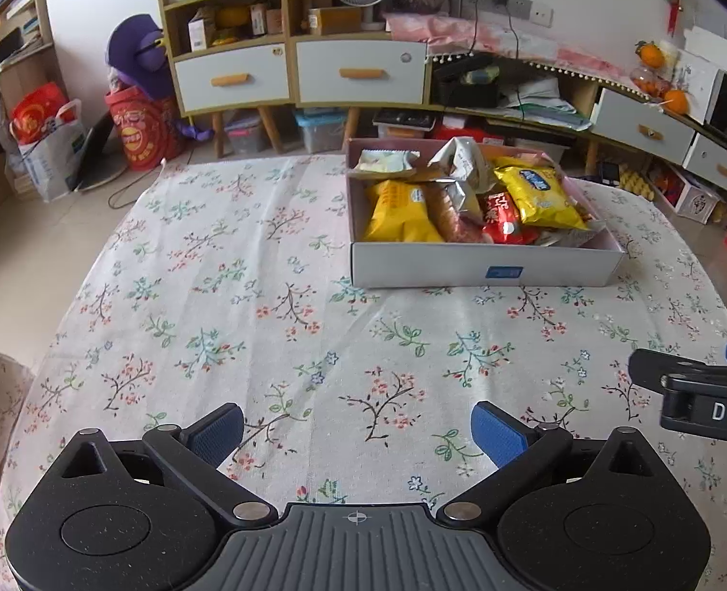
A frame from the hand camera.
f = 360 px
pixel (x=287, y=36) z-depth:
82.4cm
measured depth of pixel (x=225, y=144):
113.7cm
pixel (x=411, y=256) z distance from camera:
27.2cm
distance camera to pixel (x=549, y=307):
28.5cm
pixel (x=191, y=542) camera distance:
4.5cm
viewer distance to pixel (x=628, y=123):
85.7cm
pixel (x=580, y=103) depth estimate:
92.2cm
